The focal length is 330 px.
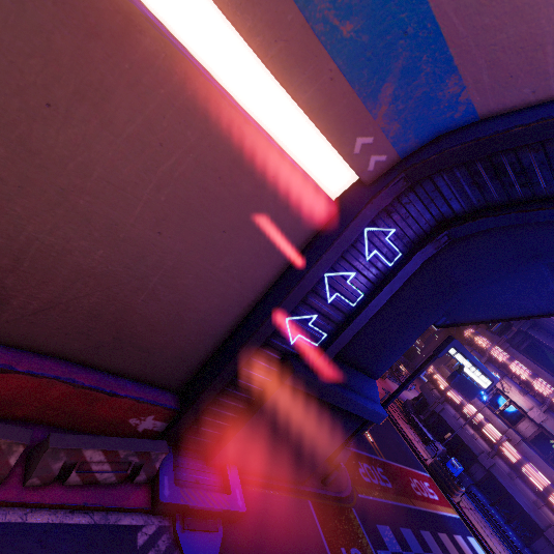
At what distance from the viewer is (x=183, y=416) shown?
27.1 feet

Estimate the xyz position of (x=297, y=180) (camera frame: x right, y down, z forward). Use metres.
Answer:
(0.45, -2.04, 7.08)

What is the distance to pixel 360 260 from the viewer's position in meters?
8.02

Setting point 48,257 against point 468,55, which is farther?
point 48,257

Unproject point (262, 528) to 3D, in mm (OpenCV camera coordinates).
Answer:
(-383, 6900, 8917)

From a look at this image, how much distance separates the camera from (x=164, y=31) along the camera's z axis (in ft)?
16.9

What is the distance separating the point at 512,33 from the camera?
4.51 meters

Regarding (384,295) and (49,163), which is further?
(384,295)

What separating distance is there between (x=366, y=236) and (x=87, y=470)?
765 cm

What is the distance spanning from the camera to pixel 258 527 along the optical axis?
886cm

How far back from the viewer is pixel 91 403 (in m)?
7.39

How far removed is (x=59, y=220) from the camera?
5.90 meters

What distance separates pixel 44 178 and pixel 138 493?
6.66 m

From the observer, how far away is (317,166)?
748 cm

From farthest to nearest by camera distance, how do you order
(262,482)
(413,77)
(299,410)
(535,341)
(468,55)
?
1. (535,341)
2. (262,482)
3. (299,410)
4. (413,77)
5. (468,55)

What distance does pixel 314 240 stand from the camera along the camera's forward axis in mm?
7854

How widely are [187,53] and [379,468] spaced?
62.2 feet

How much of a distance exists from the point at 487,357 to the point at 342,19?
91.3 feet

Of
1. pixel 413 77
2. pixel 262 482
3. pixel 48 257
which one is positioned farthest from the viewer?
pixel 262 482

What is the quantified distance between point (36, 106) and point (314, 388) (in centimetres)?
790

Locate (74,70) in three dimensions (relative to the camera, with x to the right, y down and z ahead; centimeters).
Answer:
(-291, -296, 498)

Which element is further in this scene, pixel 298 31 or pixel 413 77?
pixel 413 77

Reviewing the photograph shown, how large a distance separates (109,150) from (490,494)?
2962 cm
